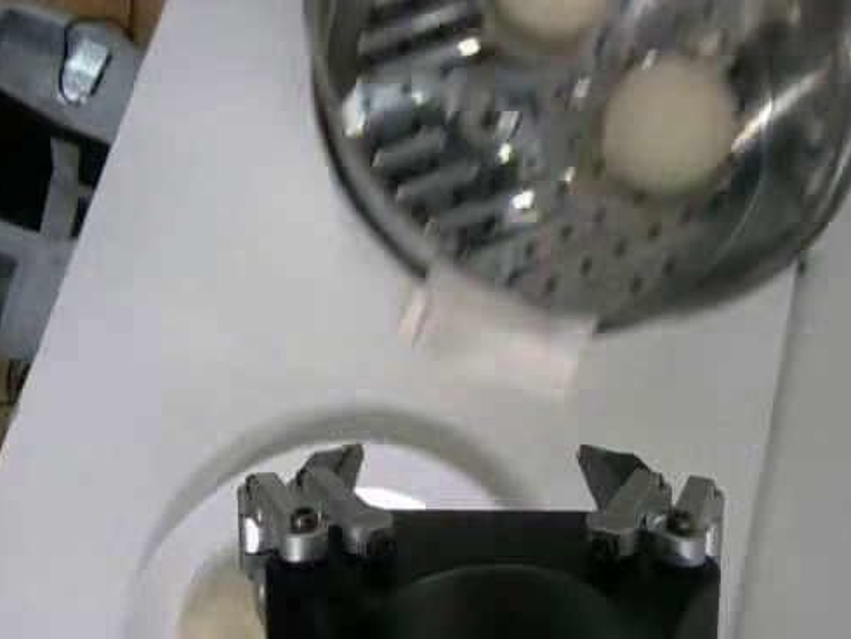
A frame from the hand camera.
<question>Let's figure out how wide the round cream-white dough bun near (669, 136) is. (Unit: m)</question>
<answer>0.073</answer>
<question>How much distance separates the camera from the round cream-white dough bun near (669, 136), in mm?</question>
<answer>309</answer>
